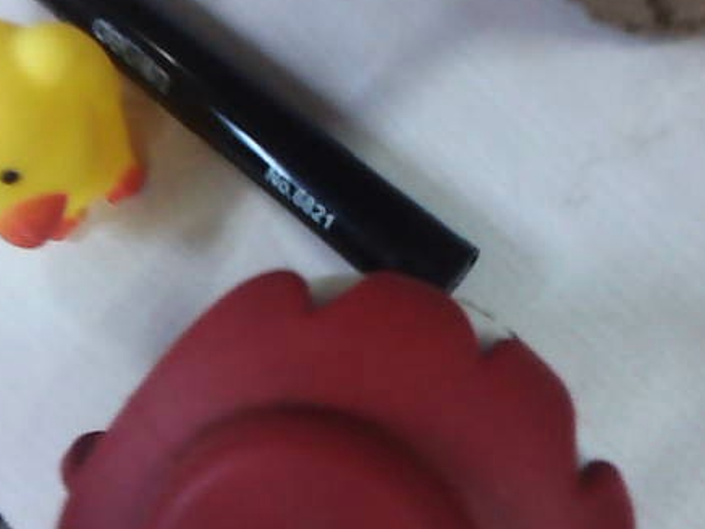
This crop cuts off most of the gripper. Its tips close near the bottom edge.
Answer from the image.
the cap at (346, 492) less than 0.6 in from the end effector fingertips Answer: no
